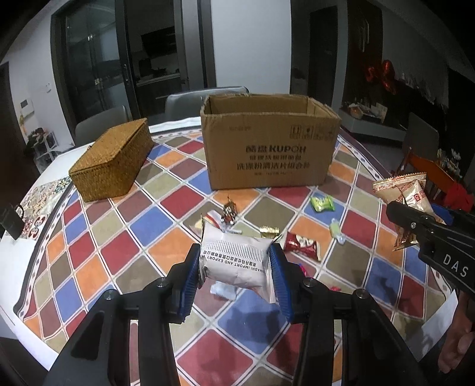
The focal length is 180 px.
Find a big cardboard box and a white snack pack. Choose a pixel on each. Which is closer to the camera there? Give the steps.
Big cardboard box: pixel (259, 141), depth ≈ 27.3 cm
White snack pack: pixel (236, 260), depth ≈ 9.9 cm
Depths: 9.9 < 27.3
Answer: white snack pack
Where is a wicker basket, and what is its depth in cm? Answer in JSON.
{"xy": [106, 170], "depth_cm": 30.6}
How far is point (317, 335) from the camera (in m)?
0.044
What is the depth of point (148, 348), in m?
0.038
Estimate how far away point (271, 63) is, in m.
1.085
